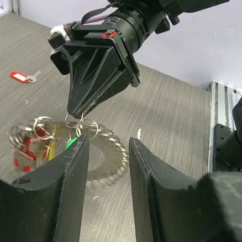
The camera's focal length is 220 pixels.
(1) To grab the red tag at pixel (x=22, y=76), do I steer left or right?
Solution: Measured against the claw, the red tag at pixel (x=22, y=76) lies left.
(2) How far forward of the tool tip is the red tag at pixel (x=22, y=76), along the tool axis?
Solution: The axial distance from the jaws to the red tag at pixel (x=22, y=76) is 0.311 metres.
